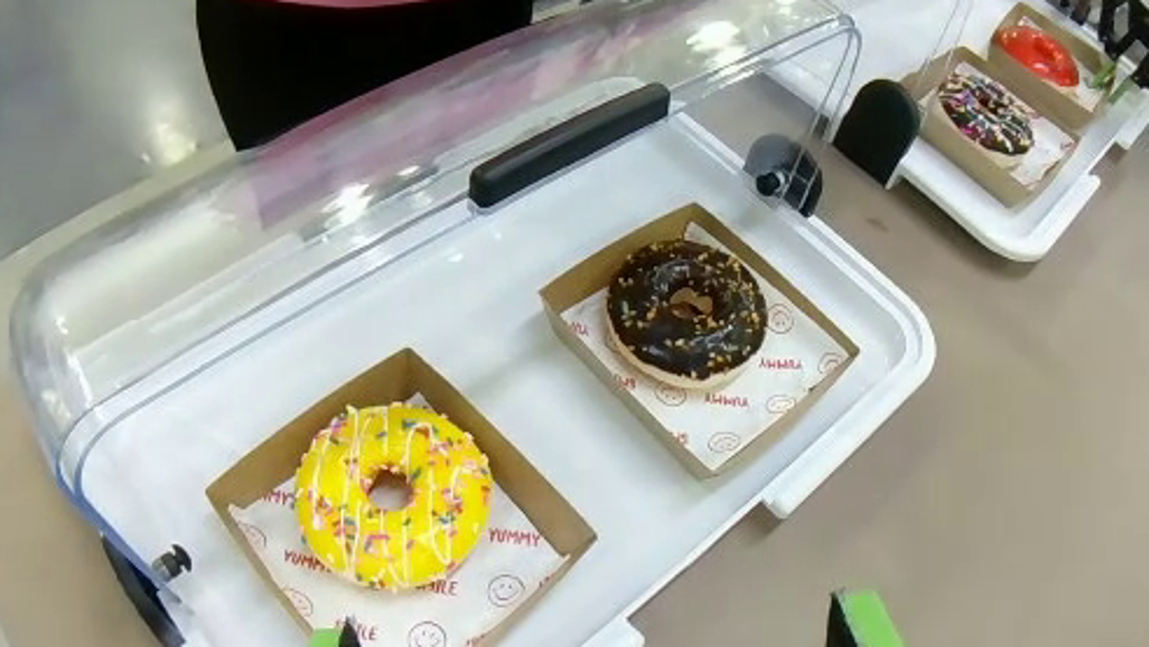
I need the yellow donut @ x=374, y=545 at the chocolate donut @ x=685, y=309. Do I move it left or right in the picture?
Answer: right
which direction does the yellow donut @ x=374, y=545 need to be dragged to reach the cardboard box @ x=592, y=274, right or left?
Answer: right
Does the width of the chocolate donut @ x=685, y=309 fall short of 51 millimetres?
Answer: no
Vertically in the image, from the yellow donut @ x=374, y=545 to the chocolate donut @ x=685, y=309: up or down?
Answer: up
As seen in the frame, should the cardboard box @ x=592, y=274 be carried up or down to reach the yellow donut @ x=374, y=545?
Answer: down
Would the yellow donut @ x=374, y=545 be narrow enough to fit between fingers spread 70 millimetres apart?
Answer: no
